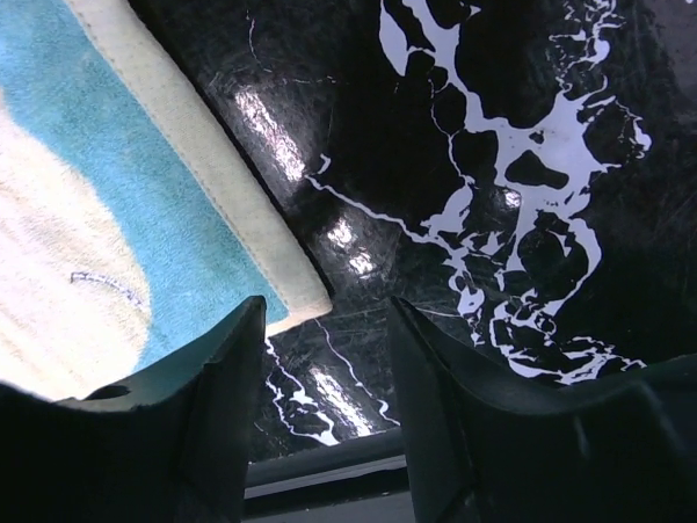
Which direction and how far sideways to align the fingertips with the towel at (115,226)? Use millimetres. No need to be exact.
78 mm left
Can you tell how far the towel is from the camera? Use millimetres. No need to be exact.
168 mm
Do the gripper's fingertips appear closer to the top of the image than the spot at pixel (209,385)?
yes
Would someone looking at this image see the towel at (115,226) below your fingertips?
no
